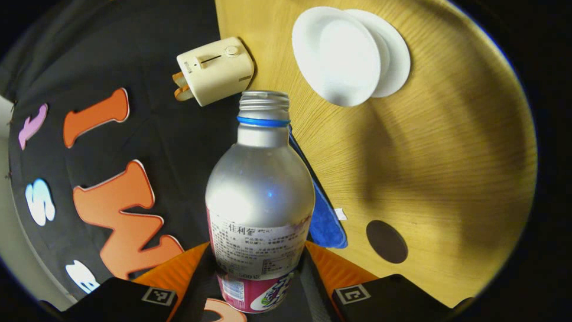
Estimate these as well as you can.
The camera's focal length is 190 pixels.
- distance from pixel 185,163 to the dark round coaster near 386,241: 53.8 cm.
- true distance pixel 181,146 to pixel 114,100: 28.8 cm.
- distance between pixel 220,46 and pixel 133,270: 76.7 cm.
- depth reading for the dark round coaster near 386,241: 20.6 cm.
- pixel 220,46 depth estimate: 33.2 cm.
